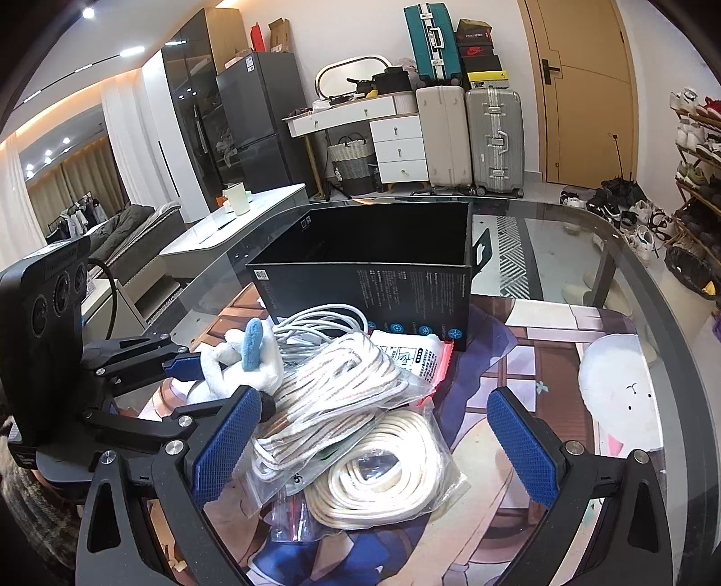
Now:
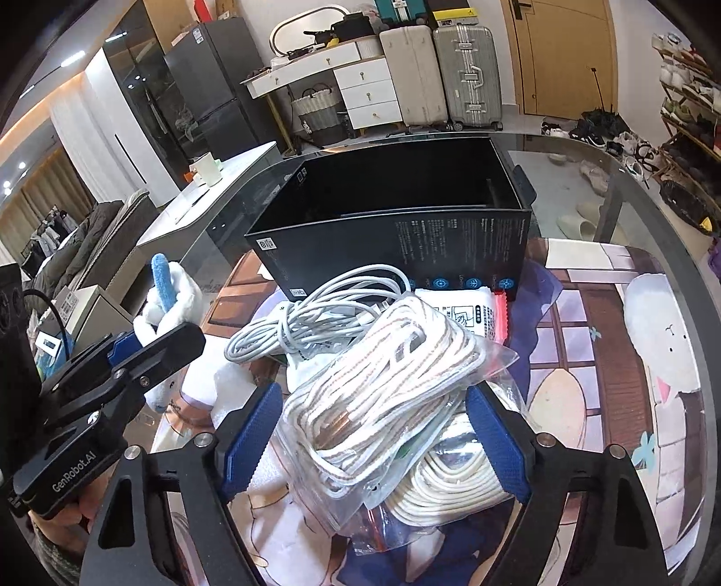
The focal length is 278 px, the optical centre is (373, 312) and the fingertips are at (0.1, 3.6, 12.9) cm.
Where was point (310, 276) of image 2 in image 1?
[293, 308]
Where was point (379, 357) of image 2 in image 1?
[321, 375]
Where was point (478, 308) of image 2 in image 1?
[420, 350]
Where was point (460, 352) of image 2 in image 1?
[383, 378]
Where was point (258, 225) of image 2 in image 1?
[259, 258]
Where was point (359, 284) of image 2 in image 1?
[325, 318]
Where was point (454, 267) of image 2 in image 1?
[408, 315]
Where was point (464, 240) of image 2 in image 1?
[413, 290]
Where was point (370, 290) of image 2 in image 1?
[333, 323]
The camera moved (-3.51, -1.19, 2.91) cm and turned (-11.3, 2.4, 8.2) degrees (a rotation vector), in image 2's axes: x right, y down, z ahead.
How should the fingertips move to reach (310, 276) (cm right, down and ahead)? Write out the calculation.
Match in image 1: (293, 308)
Lens distortion: small
Without the rotation = (293, 308) rotated by (11.3, -2.4, -8.2) degrees = (275, 265)
Shift in x = 275 - 310 = -35 px
Pixels from centre = 275 - 373 = -98 px
Depth = (focal length * move right - pixels from centre * move ahead) / shift = (278 * (-3.51) - (-98) * 2.91) / (-35) = (-975.78 - (-285.18)) / (-35) = -690.6 / (-35) = 19.7 cm
Right of the camera = (x - centre x) * depth / focal length = (310 - 373) * 19.7 / 278 = -4.5 cm
Down from the camera = (y - centre y) * depth / focal length = (276 - 312) * 19.7 / 278 = -2.6 cm
Offset = (right, down, depth) - fingertips = (-4.5, -2.6, 19.7) - (0.1, 3.6, 12.9) = (-4.6, -6.2, 6.8) cm
Between the fingers? no
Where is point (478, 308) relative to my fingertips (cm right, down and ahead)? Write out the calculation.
Match in image 1: (420, 350)
Lens distortion: small
Without the rotation = (420, 350) rotated by (11.3, -2.4, -8.2) degrees = (409, 289)
Shift in x = 409 - 478 = -69 px
Pixels from centre = 409 - 373 = 36 px
Depth = (focal length * move right - pixels from centre * move ahead) / shift = (278 * (-3.51) - 36 * 2.91) / (-69) = (-975.78 - 104.76) / (-69) = -1080.54 / (-69) = 15.7 cm
Right of the camera ≈ 6.2 cm
Down from the camera ≈ -0.3 cm
Offset = (right, down, depth) - fingertips = (6.2, -0.3, 15.7) - (0.1, 3.6, 12.9) = (6.1, -3.9, 2.8) cm
Between the fingers? no
